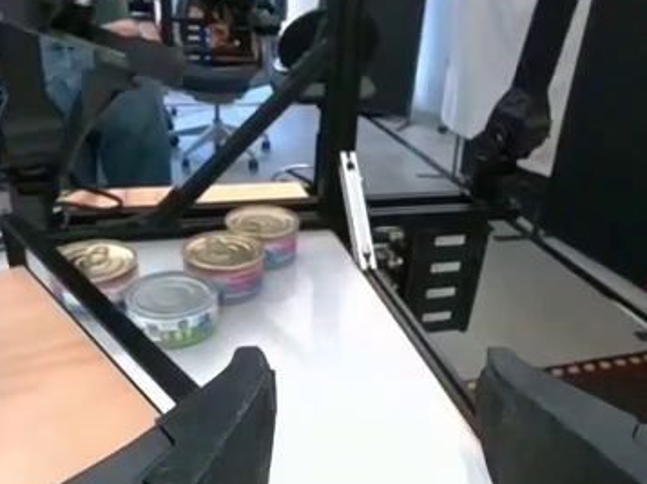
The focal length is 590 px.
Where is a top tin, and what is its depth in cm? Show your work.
Position in the image: (218, 252)
Edge pixels: (183, 251), (263, 251)
Size in the image = 263 - 183 = 80 px
Physical size ~ 8.4 cm
Distance = focal length * physical size / size in the image = 590 * 8.4 / 80 = 62.0 cm
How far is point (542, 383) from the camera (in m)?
0.087
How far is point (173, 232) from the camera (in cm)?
72.8
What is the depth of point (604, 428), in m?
0.072
